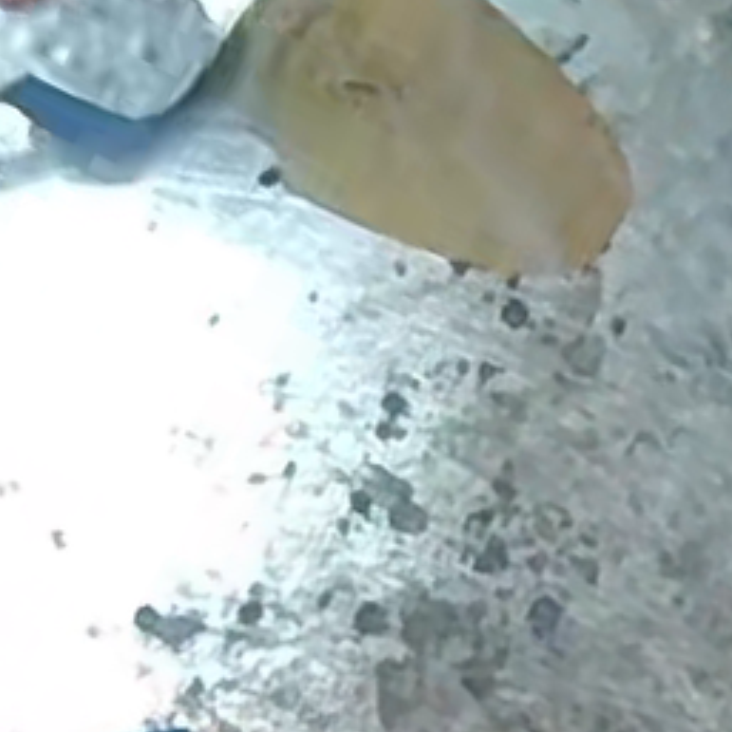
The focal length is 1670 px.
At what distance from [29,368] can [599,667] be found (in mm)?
203

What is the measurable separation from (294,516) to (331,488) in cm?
1.4

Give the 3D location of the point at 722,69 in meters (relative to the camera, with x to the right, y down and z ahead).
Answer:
(0.118, -0.098, 0.548)

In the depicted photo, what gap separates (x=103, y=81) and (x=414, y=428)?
14.8 cm

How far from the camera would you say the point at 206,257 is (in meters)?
0.545

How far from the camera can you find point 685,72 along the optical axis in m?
0.549

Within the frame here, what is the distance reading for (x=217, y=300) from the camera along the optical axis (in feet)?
1.773

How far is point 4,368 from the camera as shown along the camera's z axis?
1.764 feet

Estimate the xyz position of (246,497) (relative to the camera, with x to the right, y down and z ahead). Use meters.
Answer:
(-0.037, 0.040, 0.516)

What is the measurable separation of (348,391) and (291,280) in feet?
0.140

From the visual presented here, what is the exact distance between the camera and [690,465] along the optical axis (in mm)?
509

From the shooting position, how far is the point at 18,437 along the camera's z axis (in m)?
0.529

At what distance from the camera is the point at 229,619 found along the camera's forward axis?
0.501 metres

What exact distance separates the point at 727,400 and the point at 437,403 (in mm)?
90

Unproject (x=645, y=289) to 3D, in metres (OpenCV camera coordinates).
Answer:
(0.089, -0.025, 0.528)

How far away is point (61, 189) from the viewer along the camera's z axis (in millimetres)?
556

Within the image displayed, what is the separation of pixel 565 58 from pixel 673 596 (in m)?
0.184

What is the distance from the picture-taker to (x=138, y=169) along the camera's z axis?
21.83 inches
